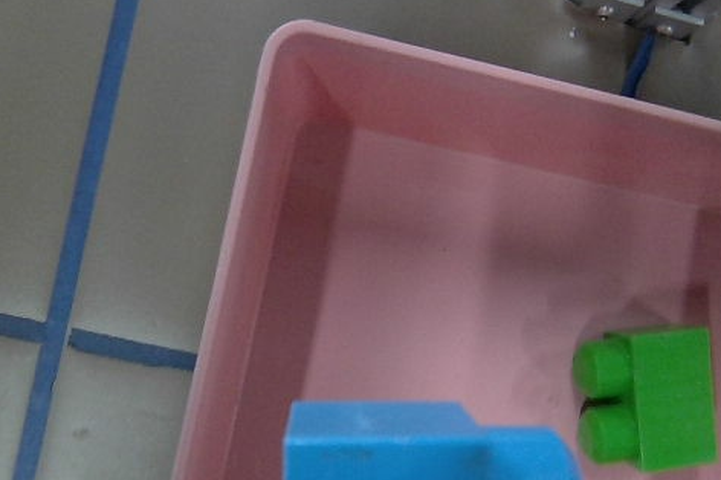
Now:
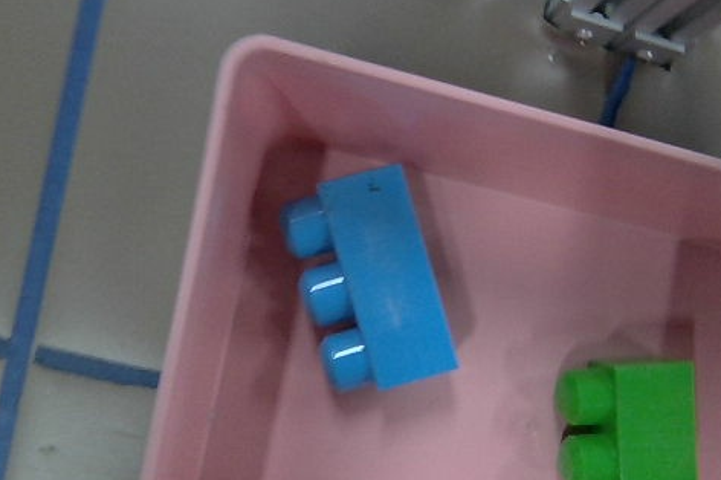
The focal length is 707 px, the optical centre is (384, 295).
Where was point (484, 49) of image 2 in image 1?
[503, 25]
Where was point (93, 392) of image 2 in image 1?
[124, 374]
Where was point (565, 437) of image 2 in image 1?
[585, 410]
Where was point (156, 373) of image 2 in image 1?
[188, 353]
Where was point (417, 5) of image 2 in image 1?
out of view
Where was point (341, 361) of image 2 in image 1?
moved
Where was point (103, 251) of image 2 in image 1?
[129, 235]
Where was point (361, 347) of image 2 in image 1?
moved
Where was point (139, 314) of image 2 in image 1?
[167, 297]
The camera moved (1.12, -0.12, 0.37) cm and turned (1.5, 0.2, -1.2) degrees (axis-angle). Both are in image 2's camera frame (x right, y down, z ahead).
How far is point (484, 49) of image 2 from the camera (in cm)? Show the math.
Same point in image 1: (503, 25)
Lens distortion: small
Without the rotation = (503, 25) rotated by (-1.5, -0.2, 1.2) degrees = (505, 49)
Disparity in x = 505 - 484 = 21 px
Pixels from centre = 505 - 384 = 121 px
Depth = (focal length * move right - pixels from centre * move ahead) / disparity = (707 * 1.12 - 121 * 0.37) / 21 = (791.84 - 44.77) / 21 = 747.07 / 21 = 35.6 cm
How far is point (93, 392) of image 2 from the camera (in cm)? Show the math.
Same point in image 1: (124, 374)
Lens distortion: small
Without the rotation = (124, 374) rotated by (-1.5, -0.2, 1.2) degrees = (119, 387)
Disparity in x = 119 - 93 = 26 px
Pixels from centre = 119 - 384 = -265 px
Depth = (focal length * move right - pixels from centre * move ahead) / disparity = (707 * 1.12 - (-265) * 0.37) / 26 = (791.84 - (-98.05)) / 26 = 889.89 / 26 = 34.2 cm
